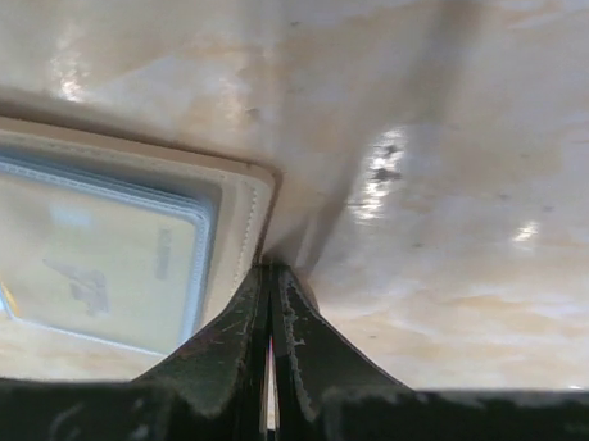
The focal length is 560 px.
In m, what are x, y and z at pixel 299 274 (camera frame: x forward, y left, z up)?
(0.151, -0.001, -0.015)

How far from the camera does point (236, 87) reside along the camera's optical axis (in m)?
0.097

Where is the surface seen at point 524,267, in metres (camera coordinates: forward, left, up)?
(0.132, -0.054, -0.011)

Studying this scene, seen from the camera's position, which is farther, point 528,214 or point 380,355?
point 380,355

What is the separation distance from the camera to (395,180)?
0.112 meters

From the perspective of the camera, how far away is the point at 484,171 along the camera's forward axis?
0.349 feet

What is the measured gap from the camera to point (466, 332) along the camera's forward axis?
0.166 meters

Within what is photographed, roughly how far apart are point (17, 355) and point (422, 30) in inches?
9.63

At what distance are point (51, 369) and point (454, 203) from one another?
22.5cm

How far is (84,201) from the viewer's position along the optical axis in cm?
12.6

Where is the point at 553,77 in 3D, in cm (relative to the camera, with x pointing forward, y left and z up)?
(8.6, -4.1, 2.2)

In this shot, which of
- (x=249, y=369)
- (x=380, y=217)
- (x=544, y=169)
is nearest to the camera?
(x=249, y=369)

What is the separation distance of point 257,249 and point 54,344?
139mm

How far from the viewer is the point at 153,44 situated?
0.091 meters

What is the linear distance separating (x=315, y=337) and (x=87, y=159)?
0.202 feet

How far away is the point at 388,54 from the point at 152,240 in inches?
2.96

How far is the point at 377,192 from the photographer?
0.116 metres

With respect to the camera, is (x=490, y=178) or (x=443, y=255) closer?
(x=490, y=178)

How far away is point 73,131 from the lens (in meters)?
0.113

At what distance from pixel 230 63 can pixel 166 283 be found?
0.077 meters

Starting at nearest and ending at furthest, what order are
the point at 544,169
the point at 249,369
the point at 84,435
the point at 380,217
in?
the point at 84,435 < the point at 249,369 < the point at 544,169 < the point at 380,217

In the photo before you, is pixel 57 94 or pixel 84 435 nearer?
pixel 84 435

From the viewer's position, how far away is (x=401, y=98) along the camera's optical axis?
94 millimetres
